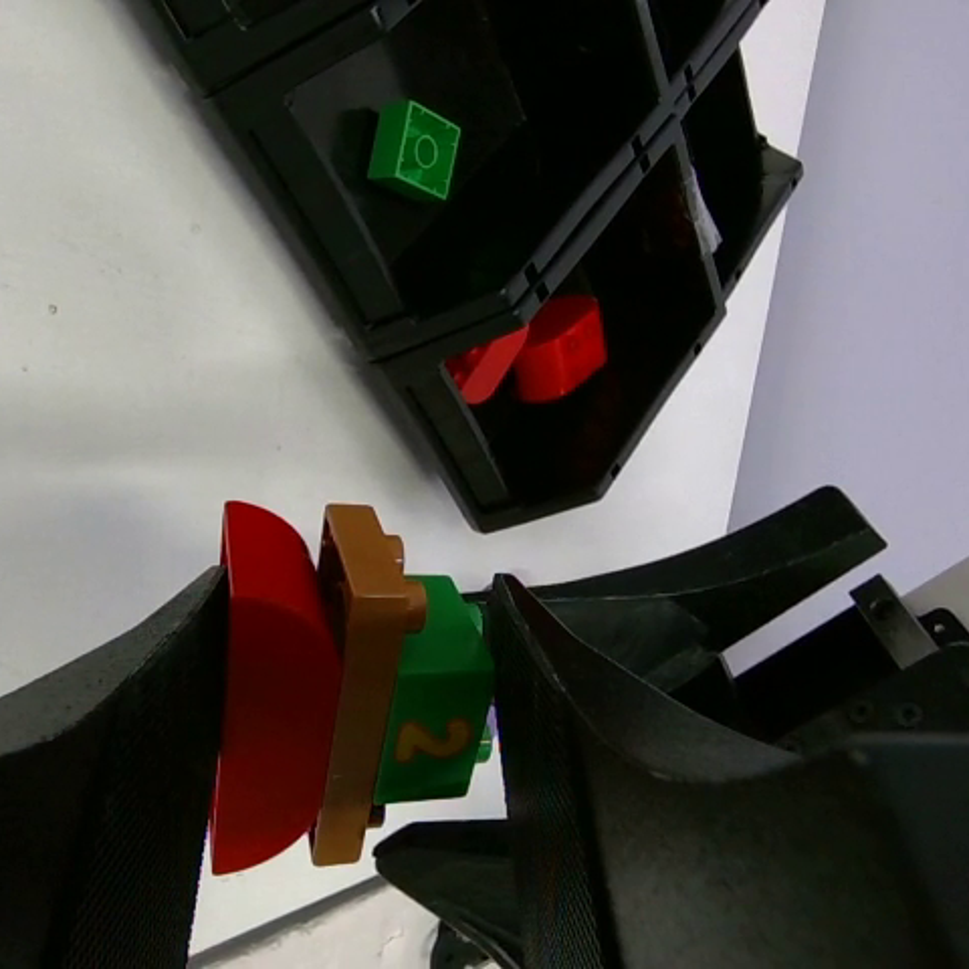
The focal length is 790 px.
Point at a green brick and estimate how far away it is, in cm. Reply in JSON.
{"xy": [412, 156], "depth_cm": 33.4}
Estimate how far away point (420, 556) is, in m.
0.421
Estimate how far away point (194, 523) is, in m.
0.322
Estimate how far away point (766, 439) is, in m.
0.706
